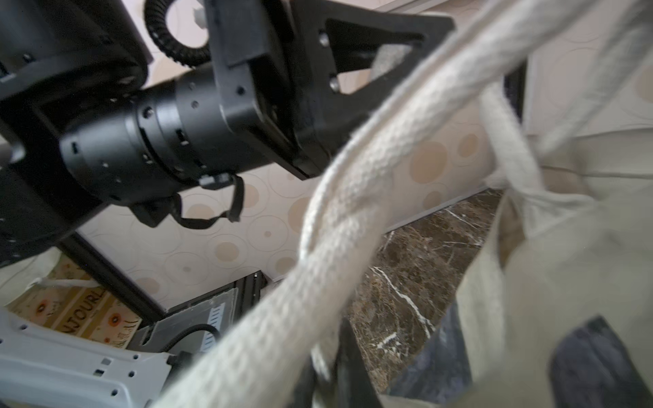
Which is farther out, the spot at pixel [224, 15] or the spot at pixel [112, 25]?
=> spot at pixel [112, 25]
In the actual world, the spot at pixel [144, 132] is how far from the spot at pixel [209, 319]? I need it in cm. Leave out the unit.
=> 56.2
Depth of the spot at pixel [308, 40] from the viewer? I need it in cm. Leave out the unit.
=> 10.2
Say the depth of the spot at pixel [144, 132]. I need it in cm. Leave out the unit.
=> 11.4
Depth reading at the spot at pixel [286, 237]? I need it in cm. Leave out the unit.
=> 60.1
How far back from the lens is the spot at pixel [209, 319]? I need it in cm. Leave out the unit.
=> 55.0
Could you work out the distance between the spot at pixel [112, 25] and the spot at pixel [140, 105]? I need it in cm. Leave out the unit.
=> 3.3
